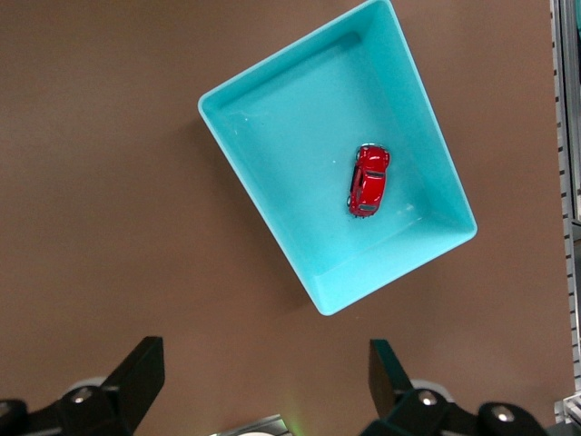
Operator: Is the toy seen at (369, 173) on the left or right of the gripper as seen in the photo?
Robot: right
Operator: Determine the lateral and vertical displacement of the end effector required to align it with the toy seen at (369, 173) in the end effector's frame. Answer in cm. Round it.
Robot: 11 to the right and 9 up
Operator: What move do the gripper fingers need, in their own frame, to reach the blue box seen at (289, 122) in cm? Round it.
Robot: 1 to the right, 15 up and 31 forward
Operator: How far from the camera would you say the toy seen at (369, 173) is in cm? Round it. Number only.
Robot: 45
